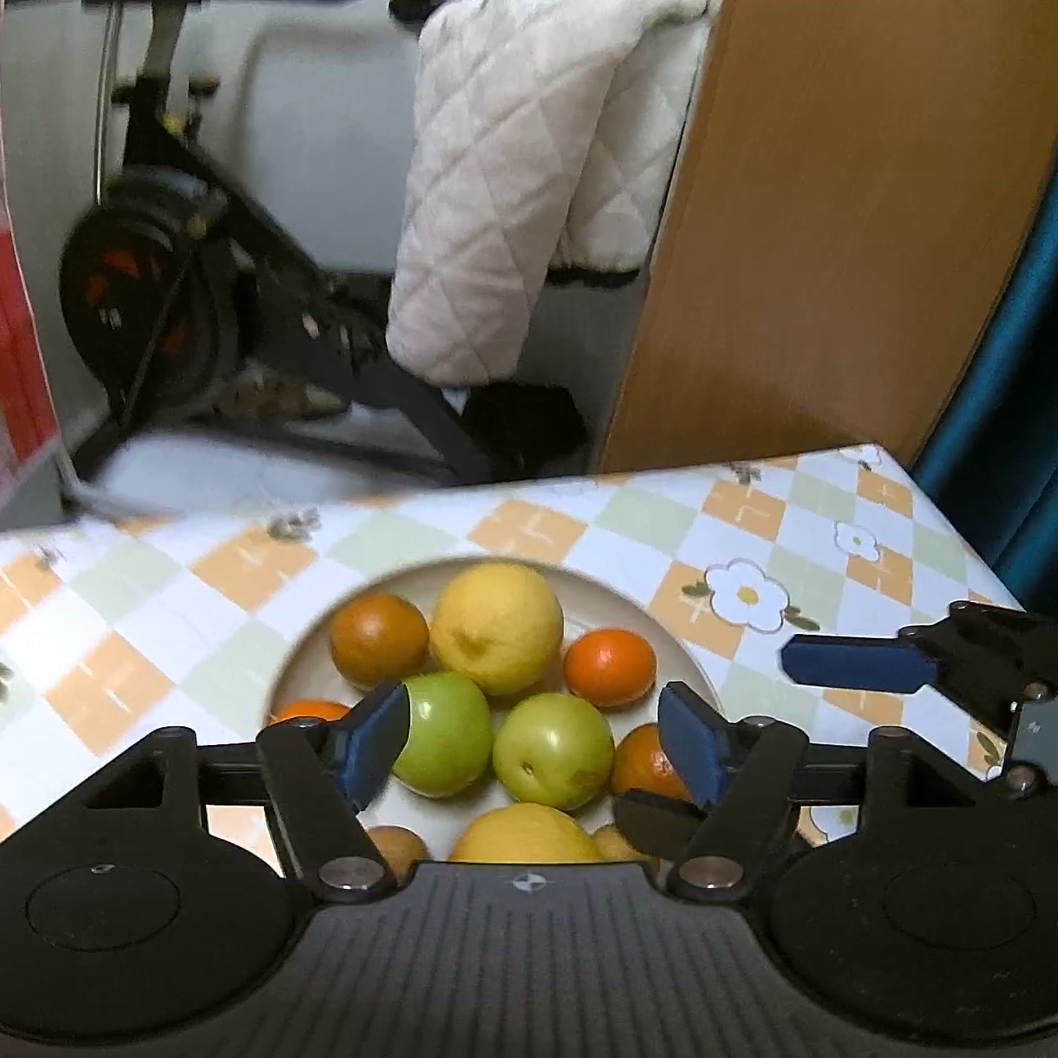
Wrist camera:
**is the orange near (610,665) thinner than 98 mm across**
yes

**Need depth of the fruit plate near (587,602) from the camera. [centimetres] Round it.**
approximately 30 cm

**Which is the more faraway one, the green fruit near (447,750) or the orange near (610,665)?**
the orange

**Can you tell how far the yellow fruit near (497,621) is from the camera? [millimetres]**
approximately 234 mm

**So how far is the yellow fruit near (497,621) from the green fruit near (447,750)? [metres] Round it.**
approximately 0.05 m

